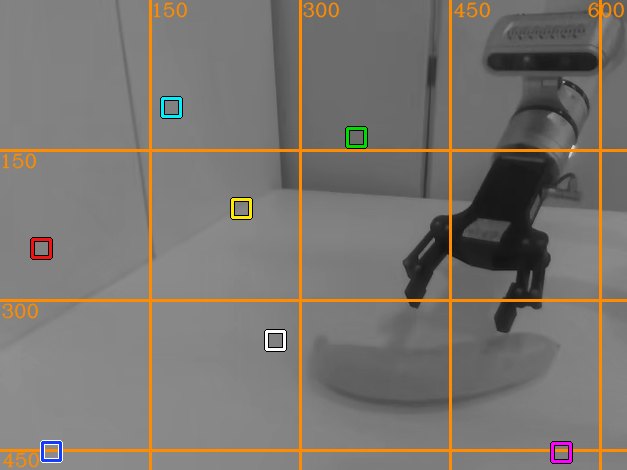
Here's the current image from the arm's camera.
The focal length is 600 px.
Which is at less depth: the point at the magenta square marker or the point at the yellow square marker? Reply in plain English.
Weighing the point at the magenta square marker against the point at the yellow square marker for camera distance, the nearer is the point at the magenta square marker.

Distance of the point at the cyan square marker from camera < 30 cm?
No

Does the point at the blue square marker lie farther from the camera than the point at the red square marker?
No

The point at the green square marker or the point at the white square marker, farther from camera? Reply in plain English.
Measured from the camera, the farther of the point at the green square marker and the point at the white square marker is the point at the green square marker.

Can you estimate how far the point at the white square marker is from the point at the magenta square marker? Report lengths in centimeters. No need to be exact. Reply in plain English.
distance from the point at the magenta square marker to the point at the white square marker is roughly 24 cm

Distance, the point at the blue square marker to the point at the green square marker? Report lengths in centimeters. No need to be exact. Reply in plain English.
From the point at the blue square marker to the point at the green square marker it is 67 cm.

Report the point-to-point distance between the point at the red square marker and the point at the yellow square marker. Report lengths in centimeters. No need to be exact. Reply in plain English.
The point at the yellow square marker lies at a distance from the point at the red square marker of about 37 cm.

